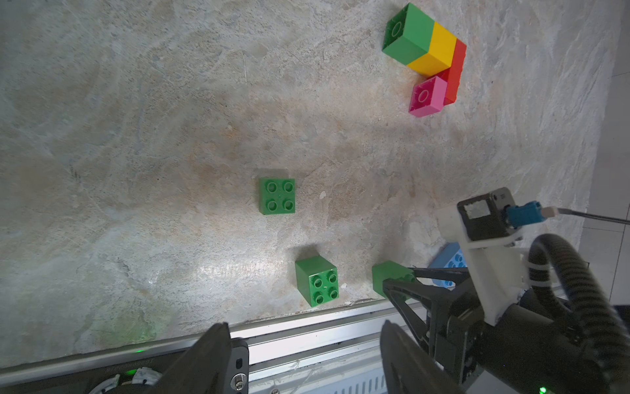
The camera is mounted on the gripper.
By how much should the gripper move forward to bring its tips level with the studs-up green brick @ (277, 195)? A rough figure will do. roughly 5 inches
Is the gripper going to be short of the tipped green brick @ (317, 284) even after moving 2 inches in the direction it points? yes
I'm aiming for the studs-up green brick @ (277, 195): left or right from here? left
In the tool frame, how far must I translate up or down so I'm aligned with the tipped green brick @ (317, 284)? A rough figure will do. down 3 inches
